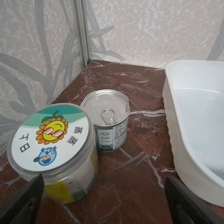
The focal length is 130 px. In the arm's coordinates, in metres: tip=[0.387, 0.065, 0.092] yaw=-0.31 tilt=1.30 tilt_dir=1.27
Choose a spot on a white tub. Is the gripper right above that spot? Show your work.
White tub: pixel (215, 126)
Going straight down, the gripper lands at: (106, 210)
Gap right in the picture ≈ 0.202 m
Gap up in the picture ≈ 0.115 m
Picture right, in the arm's axes = (cos(yaw), sin(yaw)) = (cos(-0.31), sin(-0.31)) = (0.952, -0.305)
Picture up, in the arm's axes = (-sin(yaw), cos(yaw)) = (0.305, 0.952)
Move = gap right · picture right + gap up · picture up = 0.202 · (0.952, -0.305) + 0.115 · (0.305, 0.952) = (0.227, 0.048) m
New position = tip + move = (0.387, 0.065) + (0.227, 0.048) = (0.614, 0.113) m
Length of the move = √(0.227² + 0.048²) = 0.232 m
Lined up (within 0.02 m)? 0.232 ≥ 0.02, so no
